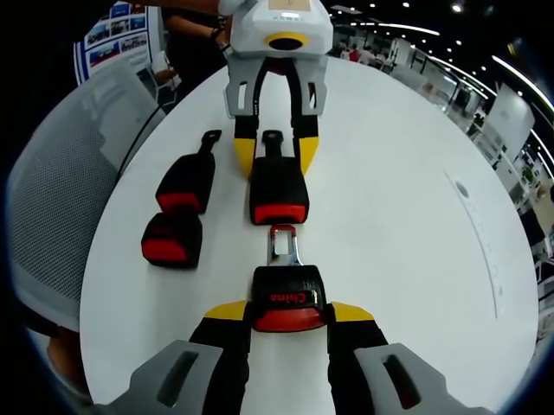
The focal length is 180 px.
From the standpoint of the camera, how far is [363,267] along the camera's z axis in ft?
0.507

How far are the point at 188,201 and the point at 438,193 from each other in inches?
13.95

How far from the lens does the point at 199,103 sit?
336 mm

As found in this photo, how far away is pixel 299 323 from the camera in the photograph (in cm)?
10.3

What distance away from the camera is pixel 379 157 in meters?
0.249

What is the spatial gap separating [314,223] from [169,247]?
0.134m

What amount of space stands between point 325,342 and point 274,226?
0.367 feet

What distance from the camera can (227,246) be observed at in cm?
15.9

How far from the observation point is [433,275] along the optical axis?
14.8cm

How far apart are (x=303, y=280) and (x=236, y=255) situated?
0.221ft

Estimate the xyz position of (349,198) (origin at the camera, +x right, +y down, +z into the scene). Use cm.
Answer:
(7.5, -1.8, 19.8)

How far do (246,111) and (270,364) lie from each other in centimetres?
22.1

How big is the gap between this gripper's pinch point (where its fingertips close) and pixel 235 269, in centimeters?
5.2

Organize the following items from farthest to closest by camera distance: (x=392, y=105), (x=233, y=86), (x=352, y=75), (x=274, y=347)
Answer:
(x=352, y=75), (x=392, y=105), (x=233, y=86), (x=274, y=347)

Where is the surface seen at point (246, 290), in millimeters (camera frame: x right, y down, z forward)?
(-30, 62, 139)

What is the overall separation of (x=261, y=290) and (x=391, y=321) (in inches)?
4.88

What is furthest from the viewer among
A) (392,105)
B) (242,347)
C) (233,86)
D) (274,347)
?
(392,105)

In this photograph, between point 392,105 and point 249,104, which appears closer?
point 249,104

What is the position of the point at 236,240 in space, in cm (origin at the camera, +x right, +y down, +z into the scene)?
(-4.2, 2.4, 16.3)

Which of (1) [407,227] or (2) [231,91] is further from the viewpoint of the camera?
(1) [407,227]

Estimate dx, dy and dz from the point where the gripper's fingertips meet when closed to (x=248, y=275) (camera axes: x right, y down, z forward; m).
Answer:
(-0.032, -0.011, 0.021)

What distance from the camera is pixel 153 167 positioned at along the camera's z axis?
21.3 centimetres

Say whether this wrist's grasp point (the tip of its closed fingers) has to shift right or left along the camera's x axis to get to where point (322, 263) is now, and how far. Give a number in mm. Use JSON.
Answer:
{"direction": "right", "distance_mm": 31}

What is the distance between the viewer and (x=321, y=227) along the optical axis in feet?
0.575

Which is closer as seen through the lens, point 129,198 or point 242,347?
point 242,347

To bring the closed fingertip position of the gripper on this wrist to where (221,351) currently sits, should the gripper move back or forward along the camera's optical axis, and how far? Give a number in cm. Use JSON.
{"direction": "back", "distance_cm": 7.1}

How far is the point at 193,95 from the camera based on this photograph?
372 millimetres
